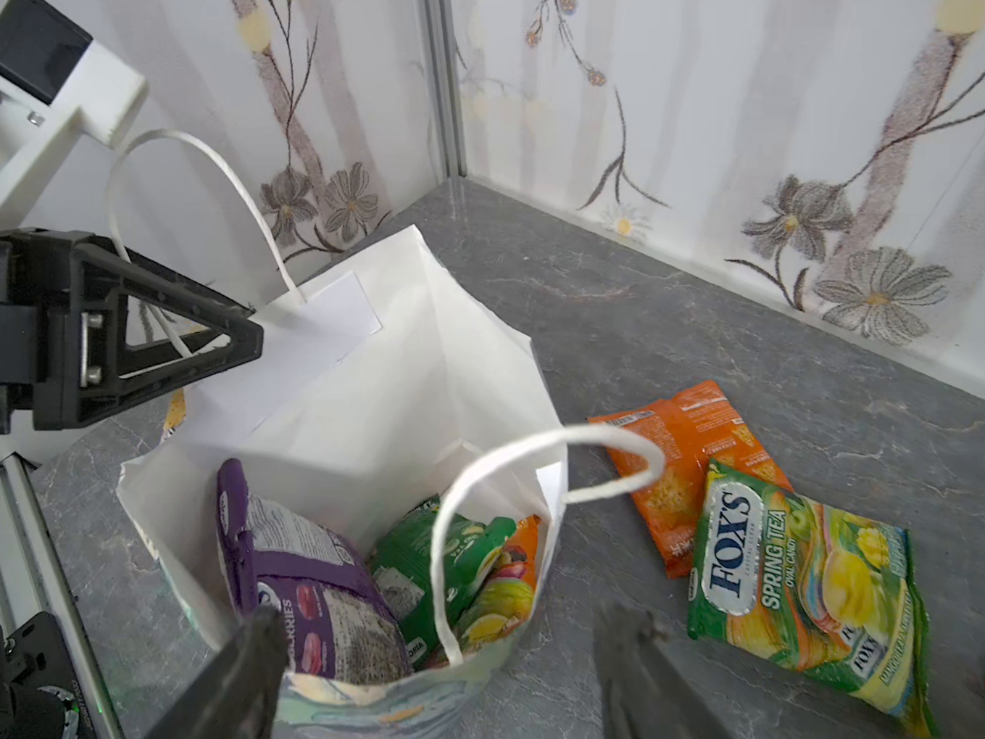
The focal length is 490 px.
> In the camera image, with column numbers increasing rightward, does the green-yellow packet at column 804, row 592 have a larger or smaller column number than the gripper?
larger
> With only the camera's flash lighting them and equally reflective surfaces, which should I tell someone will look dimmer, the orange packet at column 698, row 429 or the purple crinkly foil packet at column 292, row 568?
the orange packet
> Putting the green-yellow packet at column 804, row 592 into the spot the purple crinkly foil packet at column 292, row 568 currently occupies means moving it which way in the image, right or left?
left
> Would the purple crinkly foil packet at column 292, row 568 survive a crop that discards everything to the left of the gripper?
no
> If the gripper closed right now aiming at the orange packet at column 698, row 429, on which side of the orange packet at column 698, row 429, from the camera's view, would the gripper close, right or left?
left
